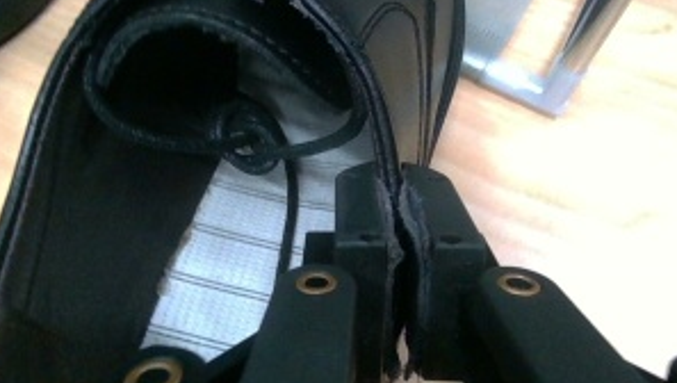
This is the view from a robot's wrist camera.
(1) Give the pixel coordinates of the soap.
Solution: Not in this picture
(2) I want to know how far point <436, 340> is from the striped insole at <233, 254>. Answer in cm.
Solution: 11.5 centimetres
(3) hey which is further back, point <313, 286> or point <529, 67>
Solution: Point <529, 67>
